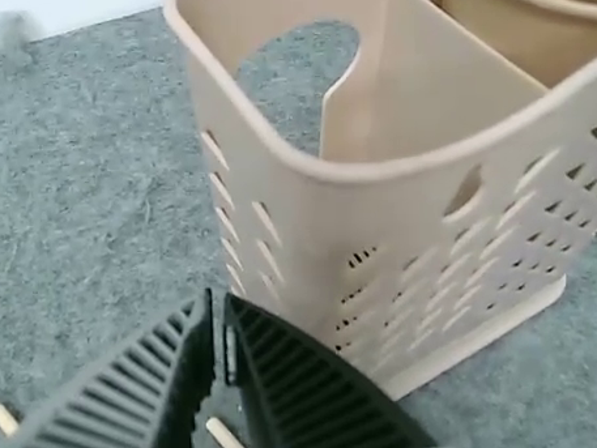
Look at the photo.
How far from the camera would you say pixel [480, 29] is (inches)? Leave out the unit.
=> 5.9
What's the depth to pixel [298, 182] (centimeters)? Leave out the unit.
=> 10.3
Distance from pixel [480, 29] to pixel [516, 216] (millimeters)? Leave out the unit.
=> 48
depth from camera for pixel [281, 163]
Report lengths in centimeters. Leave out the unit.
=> 10.1
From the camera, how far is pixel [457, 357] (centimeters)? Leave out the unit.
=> 23.2
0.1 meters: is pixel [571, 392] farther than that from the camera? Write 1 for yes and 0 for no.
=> 1
